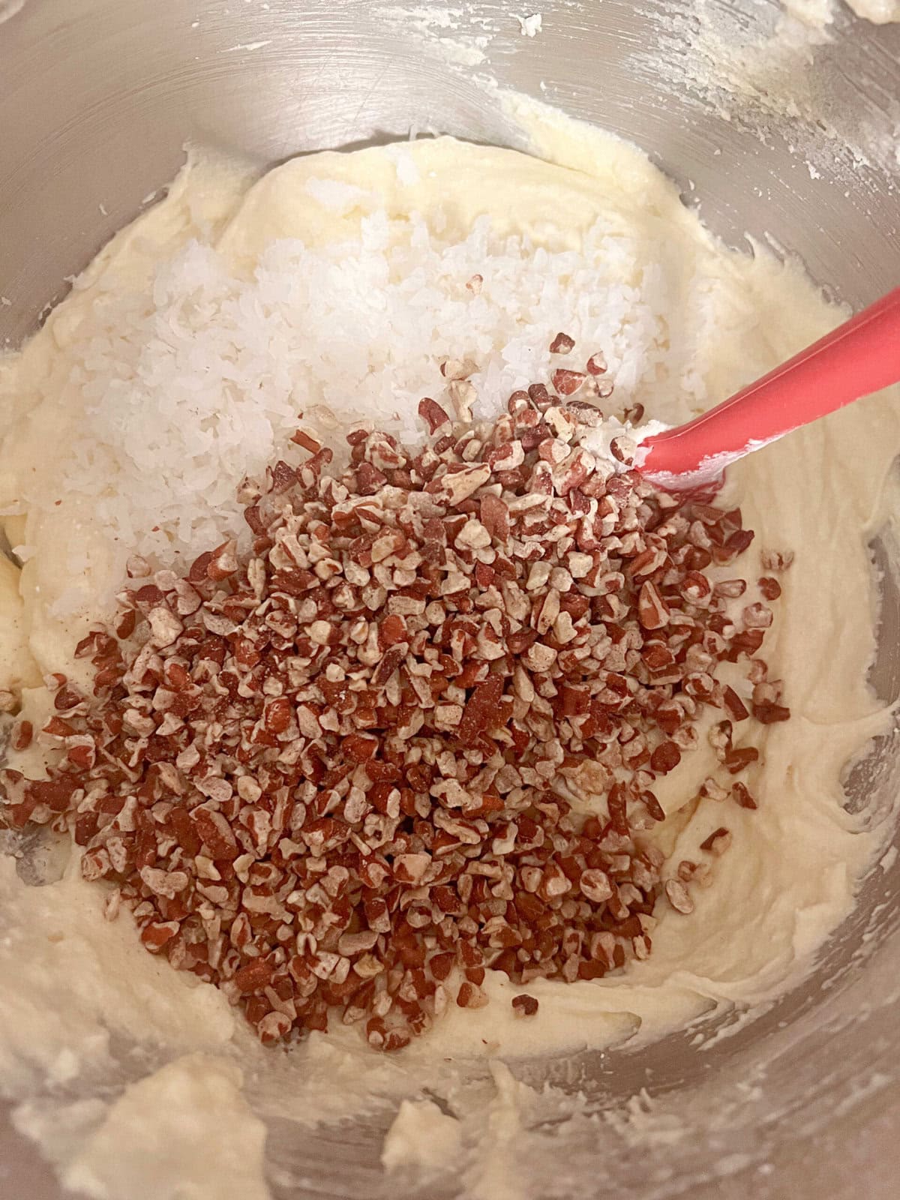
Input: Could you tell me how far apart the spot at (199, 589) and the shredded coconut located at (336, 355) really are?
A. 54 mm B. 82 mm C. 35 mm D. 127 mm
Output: A.
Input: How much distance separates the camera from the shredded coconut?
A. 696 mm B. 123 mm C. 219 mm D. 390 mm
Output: C.
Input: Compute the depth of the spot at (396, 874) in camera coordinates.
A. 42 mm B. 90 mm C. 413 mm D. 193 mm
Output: D.
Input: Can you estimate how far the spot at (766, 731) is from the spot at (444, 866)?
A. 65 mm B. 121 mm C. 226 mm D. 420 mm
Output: A.
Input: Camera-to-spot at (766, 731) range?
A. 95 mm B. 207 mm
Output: B.
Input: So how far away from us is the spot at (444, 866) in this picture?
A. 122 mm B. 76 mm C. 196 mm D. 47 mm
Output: C.
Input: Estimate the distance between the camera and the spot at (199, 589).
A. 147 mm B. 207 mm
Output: B.
